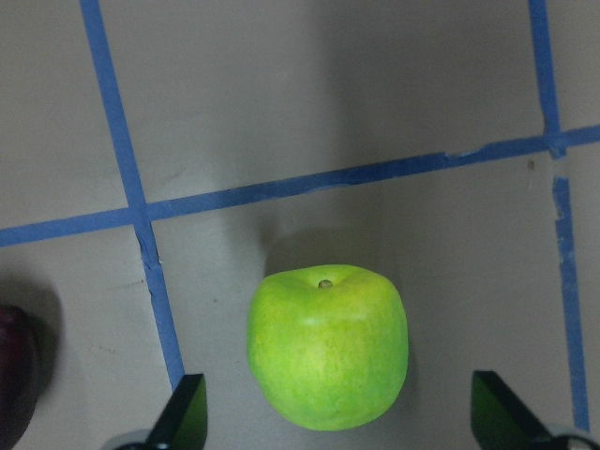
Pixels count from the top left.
How far above or below the gripper's pointing line is the green apple located at column 328, row 333 in the wrist camera image, in millimetres? Positive means up. -> 9
With 60 mm more along my pointing direction, would I still be short of the green apple located at column 328, row 333? Answer yes or no. -> no
